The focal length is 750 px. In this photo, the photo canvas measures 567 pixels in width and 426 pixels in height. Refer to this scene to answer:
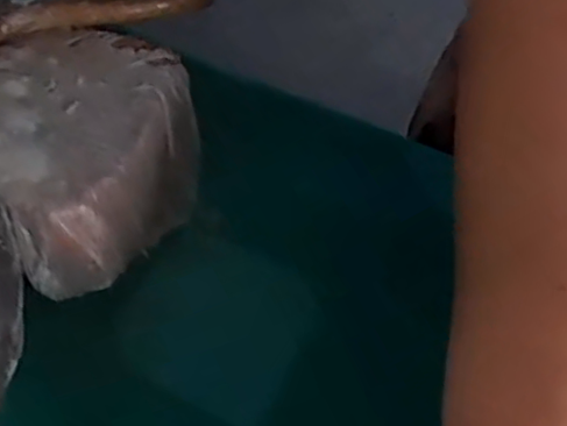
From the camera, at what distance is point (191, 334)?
326mm

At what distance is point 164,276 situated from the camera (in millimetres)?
340

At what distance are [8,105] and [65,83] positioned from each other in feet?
0.09

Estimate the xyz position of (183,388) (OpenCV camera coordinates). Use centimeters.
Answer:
(-4.2, 7.4, 31.7)

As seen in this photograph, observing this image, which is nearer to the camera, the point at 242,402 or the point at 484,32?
the point at 484,32

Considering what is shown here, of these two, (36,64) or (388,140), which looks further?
(388,140)

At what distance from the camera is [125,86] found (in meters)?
0.34

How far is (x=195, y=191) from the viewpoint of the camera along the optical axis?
37.0 cm

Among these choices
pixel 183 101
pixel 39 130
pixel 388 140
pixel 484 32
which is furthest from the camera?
pixel 388 140

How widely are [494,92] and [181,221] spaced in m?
0.16

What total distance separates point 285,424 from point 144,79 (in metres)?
0.16

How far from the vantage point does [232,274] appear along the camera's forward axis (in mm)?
347

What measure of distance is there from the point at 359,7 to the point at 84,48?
143.3 cm

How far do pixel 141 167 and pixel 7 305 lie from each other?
9.4 cm

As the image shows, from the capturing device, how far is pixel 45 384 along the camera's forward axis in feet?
0.99

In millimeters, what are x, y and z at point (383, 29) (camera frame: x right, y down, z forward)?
(216, -396, 1613)

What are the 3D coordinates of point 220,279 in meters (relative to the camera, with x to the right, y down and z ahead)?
(-0.029, 0.031, 0.343)

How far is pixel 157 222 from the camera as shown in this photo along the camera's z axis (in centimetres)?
34.8

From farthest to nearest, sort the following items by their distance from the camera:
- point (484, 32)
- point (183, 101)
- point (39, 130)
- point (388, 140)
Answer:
point (388, 140), point (183, 101), point (39, 130), point (484, 32)

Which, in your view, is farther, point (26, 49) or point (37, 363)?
point (26, 49)

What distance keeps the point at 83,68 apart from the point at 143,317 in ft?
0.40

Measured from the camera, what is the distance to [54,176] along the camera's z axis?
11.90 inches

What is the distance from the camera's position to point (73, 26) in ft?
1.19
